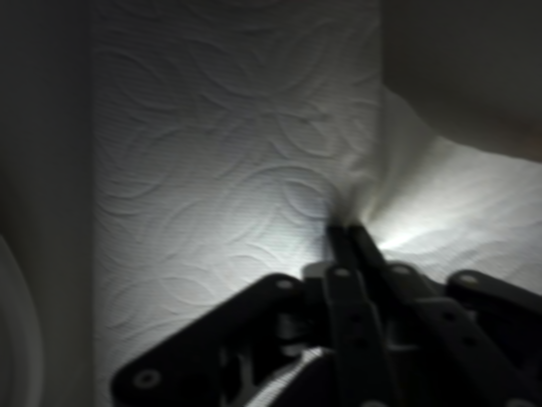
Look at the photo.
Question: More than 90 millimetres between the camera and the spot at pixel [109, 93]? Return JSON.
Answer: {"value": true}

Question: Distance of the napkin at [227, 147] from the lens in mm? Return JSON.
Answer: {"value_mm": 164}

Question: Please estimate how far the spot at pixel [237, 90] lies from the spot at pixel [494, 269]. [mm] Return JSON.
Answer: {"value_mm": 123}

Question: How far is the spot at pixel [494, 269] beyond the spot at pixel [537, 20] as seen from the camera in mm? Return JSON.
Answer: {"value_mm": 25}

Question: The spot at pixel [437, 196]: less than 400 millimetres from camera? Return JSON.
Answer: {"value": true}

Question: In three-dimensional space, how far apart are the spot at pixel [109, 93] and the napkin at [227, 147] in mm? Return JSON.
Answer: {"value_mm": 52}

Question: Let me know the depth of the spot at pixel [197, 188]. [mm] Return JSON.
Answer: {"value_mm": 171}

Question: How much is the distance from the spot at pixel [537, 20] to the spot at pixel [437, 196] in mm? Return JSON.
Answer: {"value_mm": 67}

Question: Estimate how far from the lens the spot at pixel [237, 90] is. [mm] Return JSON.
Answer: {"value_mm": 158}

